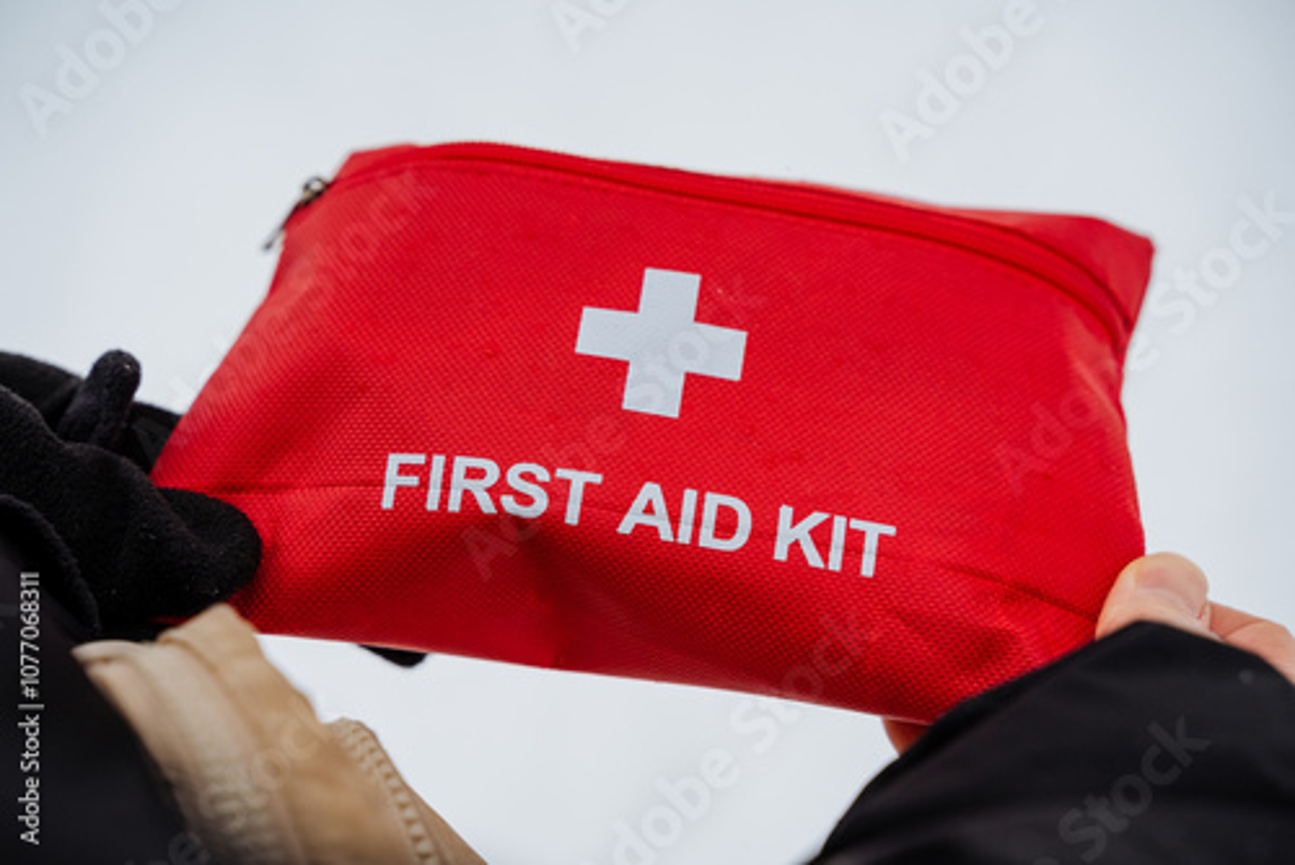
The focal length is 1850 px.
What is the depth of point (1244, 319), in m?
0.480
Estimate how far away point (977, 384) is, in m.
0.364
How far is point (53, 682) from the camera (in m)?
0.278
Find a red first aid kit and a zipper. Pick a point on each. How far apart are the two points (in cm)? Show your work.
Red first aid kit: at (677, 426), depth ≈ 35.8 cm
Zipper: at (767, 198), depth ≈ 37.8 cm
Difference across the image ≈ 5.0 cm
Depth difference = 37.8 - 35.8 = 2.0 cm
Straight-line distance = sqrt(difference across the image^2 + depth difference^2) = sqrt(5.0^2 + 2.0^2) = 5.4 cm
